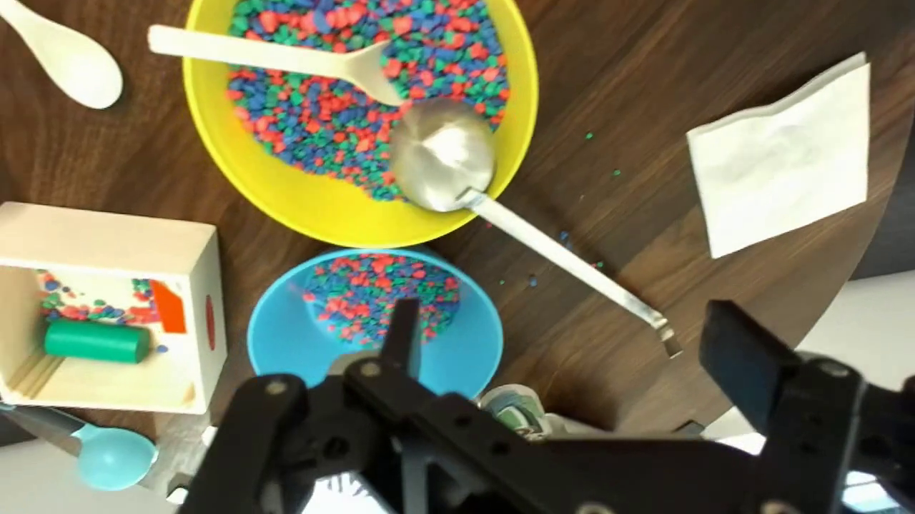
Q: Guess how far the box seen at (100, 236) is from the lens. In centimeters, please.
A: 33.8 centimeters
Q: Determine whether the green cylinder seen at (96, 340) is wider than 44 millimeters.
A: no
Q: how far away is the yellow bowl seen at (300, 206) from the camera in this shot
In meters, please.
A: 0.310 meters
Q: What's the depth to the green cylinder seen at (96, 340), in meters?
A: 0.391 meters
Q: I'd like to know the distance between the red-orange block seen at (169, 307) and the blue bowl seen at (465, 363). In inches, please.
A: 8.6 inches
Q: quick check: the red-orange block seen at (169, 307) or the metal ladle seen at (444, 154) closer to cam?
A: the metal ladle
